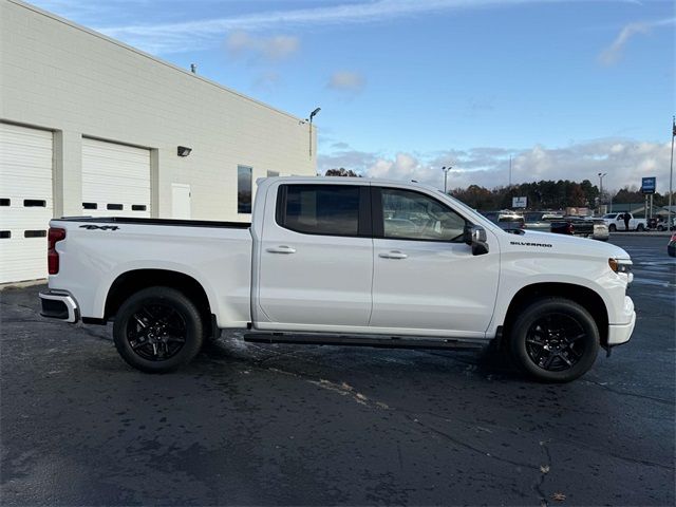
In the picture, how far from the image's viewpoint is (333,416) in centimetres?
463

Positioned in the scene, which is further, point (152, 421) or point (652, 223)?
point (652, 223)

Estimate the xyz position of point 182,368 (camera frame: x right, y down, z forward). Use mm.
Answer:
(-1622, 1193, 5840)

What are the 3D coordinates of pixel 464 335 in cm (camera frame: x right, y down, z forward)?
(123, 80, 547)

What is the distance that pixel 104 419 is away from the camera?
450 cm

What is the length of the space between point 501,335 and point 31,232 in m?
10.8

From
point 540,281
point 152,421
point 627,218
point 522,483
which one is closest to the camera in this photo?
point 522,483

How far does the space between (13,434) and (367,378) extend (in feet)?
10.2

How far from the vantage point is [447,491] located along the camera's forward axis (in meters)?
3.47

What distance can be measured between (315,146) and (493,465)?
23557 millimetres

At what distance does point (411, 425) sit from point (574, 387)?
6.58ft

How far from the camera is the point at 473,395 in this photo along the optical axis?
525 cm

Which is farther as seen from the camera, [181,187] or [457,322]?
[181,187]

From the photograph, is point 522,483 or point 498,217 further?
point 498,217

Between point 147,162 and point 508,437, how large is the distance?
1370 cm

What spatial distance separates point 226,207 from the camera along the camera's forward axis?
19.6 metres

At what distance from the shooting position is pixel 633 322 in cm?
559

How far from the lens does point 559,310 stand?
211 inches

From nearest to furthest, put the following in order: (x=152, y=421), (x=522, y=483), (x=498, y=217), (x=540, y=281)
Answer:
1. (x=522, y=483)
2. (x=152, y=421)
3. (x=540, y=281)
4. (x=498, y=217)

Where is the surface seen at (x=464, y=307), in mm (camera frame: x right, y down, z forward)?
(1217, 524, 5406)

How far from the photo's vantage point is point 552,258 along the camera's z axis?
536 cm

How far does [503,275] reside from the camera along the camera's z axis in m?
5.37

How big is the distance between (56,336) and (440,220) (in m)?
5.15
